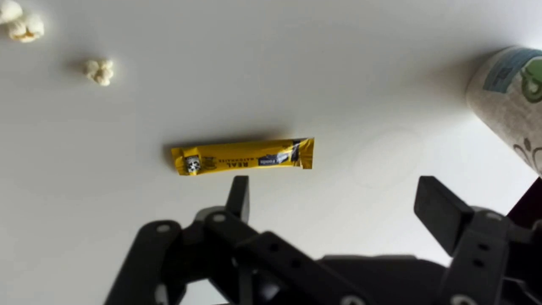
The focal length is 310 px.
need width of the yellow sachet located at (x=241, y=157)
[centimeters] I'd estimate 2.1 centimeters.
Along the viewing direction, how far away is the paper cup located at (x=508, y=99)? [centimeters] Estimated at 21.2 centimeters.
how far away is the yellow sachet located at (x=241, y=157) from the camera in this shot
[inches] Around 9.3 inches.
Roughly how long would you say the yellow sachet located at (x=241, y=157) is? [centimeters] Approximately 10.7 centimeters.
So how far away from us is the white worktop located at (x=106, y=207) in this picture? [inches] Around 10.3 inches.
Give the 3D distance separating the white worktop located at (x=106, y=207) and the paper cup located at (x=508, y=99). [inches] Around 12.4 inches, point to point.
